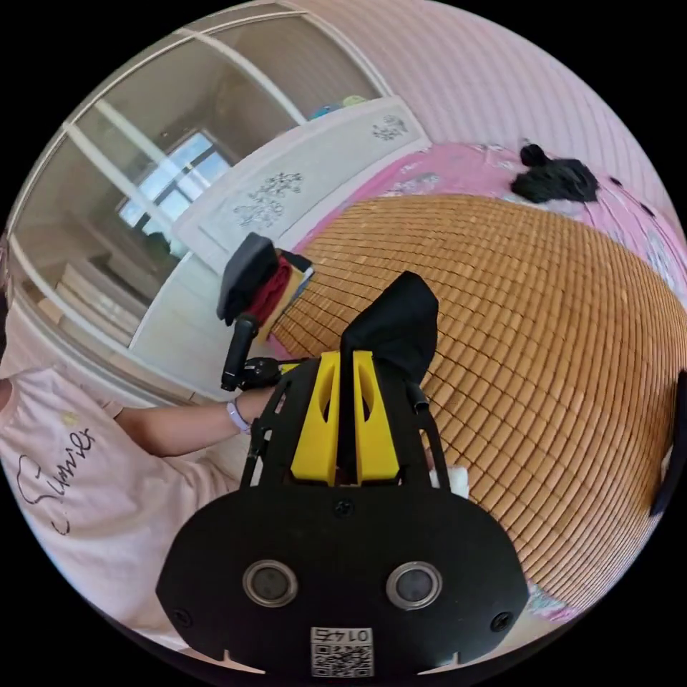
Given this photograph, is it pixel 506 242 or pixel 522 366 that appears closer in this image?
pixel 522 366

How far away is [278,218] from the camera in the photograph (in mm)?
876

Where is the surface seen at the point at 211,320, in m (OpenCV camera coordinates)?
(-0.836, -0.189, 1.089)

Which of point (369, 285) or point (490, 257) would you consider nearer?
point (490, 257)

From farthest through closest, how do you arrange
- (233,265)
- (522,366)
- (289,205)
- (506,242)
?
(289,205), (233,265), (506,242), (522,366)

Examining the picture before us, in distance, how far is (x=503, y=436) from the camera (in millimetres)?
242

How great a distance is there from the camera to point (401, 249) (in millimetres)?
566

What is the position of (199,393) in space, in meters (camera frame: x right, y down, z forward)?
(-1.108, 0.325, 1.272)

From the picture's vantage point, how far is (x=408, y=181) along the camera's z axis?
826mm

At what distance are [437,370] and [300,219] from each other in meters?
1.031

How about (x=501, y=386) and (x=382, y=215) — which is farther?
(x=382, y=215)

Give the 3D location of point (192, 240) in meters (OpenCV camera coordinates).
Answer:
(-0.733, -0.529, 0.710)

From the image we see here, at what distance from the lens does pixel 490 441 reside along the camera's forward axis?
0.821 ft

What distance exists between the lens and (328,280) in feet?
2.231

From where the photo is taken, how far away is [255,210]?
797mm

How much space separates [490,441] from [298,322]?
1.993 ft

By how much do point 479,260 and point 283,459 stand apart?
0.567 m

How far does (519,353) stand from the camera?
0.284 meters

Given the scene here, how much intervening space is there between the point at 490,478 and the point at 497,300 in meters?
0.341

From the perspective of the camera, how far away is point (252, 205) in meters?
0.775

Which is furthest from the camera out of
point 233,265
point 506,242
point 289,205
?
point 289,205

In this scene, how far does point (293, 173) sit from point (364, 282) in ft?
2.652

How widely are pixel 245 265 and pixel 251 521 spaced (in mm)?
709
